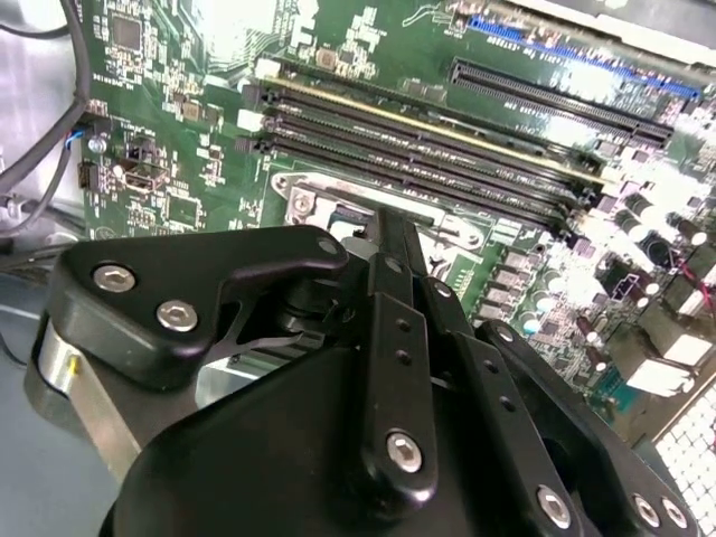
camera-to-point at [201, 103] distance - 0.192 m
the point at [125, 324] z distance from camera - 0.066 m
true distance the point at [201, 103] to the point at [125, 324] - 0.153 m
the point at [676, 207] to the point at [191, 186] dist - 0.222 m
the point at [91, 511] z distance from camera - 0.182 m
camera depth of the point at [676, 207] - 0.195 m
